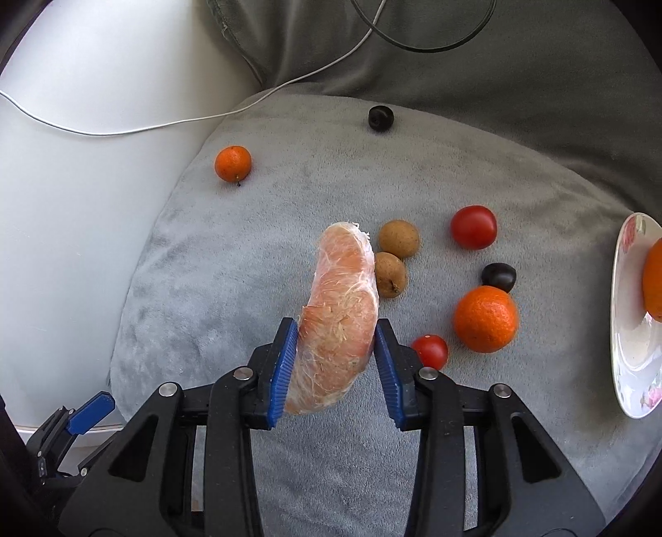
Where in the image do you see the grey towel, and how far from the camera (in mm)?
(206, 289), 208 mm

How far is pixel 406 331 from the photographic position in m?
0.162

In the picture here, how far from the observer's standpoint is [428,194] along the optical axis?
0.184m

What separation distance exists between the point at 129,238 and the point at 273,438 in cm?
26.9

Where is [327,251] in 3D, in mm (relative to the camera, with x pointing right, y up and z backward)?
(-2, 4, -124)

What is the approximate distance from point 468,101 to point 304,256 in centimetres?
22.7

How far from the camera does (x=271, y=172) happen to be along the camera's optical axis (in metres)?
0.229

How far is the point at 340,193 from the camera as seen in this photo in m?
0.203

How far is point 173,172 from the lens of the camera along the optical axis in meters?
0.260

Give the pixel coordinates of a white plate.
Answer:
[630,330]

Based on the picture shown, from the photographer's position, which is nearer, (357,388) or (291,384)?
(291,384)

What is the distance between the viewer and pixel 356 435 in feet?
0.477

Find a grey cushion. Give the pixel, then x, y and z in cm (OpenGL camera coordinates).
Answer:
[496, 83], at (15.4, 16.6, -15.7)

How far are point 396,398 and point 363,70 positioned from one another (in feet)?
0.993

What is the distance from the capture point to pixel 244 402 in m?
0.065

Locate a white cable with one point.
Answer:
(117, 133)

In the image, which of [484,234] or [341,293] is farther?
[484,234]

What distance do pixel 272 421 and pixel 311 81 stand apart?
344mm

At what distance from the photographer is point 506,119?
18.7cm

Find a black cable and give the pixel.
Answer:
(432, 50)

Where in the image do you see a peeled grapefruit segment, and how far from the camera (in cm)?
(339, 306), 10.7 cm

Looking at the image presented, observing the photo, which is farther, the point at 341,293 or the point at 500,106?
the point at 500,106

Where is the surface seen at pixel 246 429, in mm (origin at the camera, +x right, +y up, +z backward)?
(-24, -47, -56)
